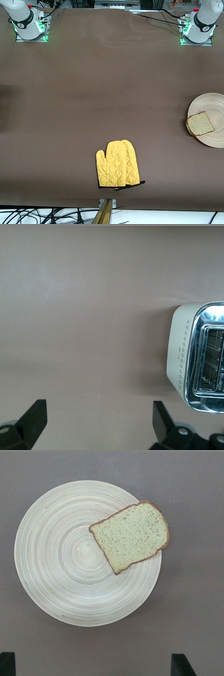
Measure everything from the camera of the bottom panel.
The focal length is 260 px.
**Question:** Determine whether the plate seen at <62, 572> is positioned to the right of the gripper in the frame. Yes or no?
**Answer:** no

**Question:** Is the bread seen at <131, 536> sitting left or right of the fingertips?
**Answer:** right

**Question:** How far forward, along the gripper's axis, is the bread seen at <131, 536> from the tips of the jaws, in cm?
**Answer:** 36.6 cm

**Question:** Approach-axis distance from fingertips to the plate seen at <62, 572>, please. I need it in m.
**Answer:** 0.404 m

